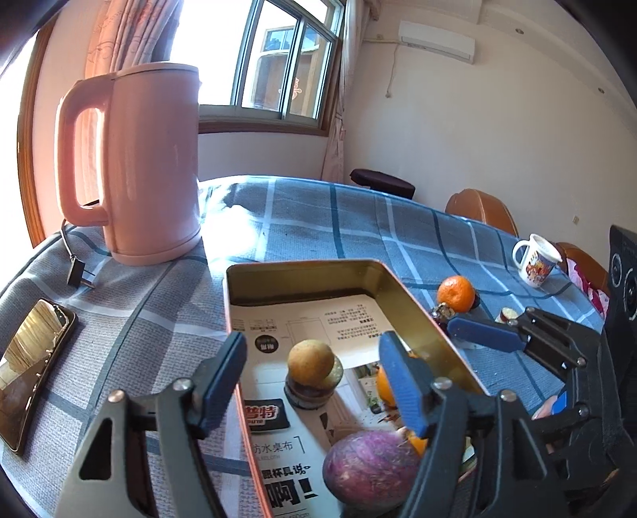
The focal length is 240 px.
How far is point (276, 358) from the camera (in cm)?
17.5
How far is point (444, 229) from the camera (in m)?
0.419
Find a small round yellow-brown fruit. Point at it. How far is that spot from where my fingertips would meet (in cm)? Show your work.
Where the fingertips would meet: pixel (311, 336), depth ≈ 13.1 cm
Small round yellow-brown fruit: pixel (310, 358), depth ≈ 12.8 cm
Forward = object depth - fingertip depth = 12.8 - 13.1 = -0.3 cm
Right of the fingertips ≈ 0.0 cm
Down from the fingertips ≈ 1.2 cm
Total distance = √(forward² + right² + down²) = √((-0.3)² + 0.0² + 1.2²) = 1.2 cm
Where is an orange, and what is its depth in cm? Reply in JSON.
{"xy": [456, 290], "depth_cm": 24.2}
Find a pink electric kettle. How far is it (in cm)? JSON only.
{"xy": [147, 211], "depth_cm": 21.6}
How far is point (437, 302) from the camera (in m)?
0.265
